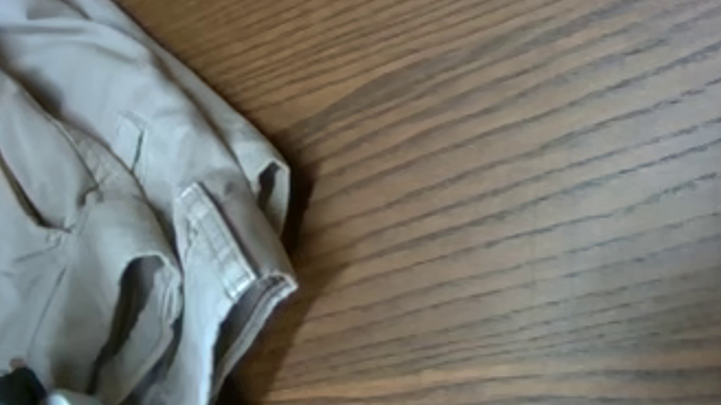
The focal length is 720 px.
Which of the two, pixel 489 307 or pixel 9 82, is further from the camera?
pixel 9 82

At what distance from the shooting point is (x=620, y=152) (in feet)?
0.824

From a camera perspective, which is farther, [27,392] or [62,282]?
[62,282]

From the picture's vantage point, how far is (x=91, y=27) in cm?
33.9

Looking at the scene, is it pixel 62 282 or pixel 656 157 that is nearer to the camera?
pixel 656 157

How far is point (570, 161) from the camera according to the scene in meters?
0.259

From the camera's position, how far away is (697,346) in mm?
239

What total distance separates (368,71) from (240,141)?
0.060 meters

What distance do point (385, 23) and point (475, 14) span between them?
37mm

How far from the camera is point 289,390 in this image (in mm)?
312

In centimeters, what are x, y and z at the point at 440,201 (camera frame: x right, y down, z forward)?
(3.2, 0.0, 28.1)

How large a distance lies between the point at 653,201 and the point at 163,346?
0.197 meters

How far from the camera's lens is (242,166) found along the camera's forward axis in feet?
0.967

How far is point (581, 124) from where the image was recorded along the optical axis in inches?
10.12

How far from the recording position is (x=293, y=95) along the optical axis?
12.25 inches

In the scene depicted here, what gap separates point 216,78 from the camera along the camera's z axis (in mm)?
329

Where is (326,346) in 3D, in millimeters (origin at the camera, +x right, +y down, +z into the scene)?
(-14, 62, 304)

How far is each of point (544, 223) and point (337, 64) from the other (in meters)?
0.108

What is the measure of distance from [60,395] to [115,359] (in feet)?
0.173

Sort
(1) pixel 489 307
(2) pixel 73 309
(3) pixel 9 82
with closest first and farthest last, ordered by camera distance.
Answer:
(1) pixel 489 307, (2) pixel 73 309, (3) pixel 9 82

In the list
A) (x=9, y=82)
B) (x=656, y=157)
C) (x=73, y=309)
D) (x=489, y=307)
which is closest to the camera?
(x=656, y=157)

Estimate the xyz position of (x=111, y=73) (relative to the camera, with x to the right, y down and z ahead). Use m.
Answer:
(-0.112, -0.058, 0.329)

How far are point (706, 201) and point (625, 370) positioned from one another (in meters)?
0.065
